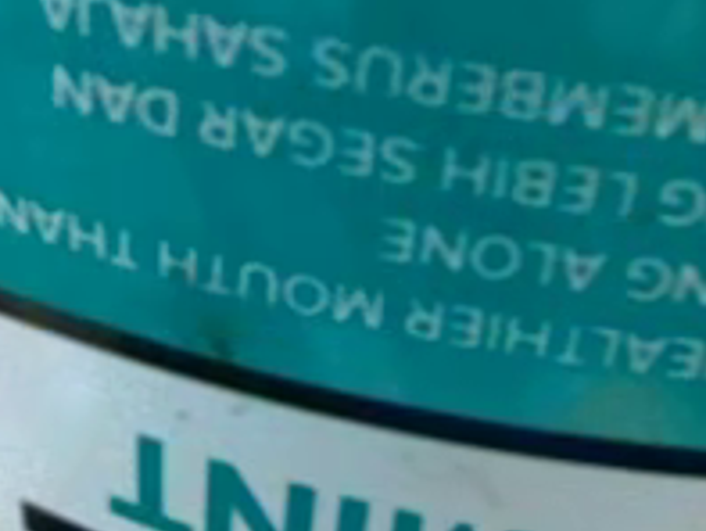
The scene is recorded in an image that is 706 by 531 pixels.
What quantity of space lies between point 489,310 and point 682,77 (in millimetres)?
13

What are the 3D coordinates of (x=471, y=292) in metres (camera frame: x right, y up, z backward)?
(0.005, -0.001, -0.050)

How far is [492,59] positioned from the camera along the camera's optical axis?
0.151 feet

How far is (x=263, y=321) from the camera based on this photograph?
0.175 ft

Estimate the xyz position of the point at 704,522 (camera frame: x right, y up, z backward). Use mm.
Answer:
(16, -12, -54)

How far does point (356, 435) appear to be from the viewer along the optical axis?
0.178ft

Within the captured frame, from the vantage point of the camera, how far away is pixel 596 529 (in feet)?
0.177

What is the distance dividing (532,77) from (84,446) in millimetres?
30

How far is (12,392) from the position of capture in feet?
0.198

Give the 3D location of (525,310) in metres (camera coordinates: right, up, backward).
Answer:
(0.007, -0.002, -0.050)

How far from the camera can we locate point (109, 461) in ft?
0.194

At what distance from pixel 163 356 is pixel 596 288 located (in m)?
0.021

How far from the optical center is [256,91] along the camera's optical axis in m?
0.049

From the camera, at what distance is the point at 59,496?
0.062 meters

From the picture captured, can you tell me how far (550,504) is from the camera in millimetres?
54

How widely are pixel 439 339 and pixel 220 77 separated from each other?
0.015 m
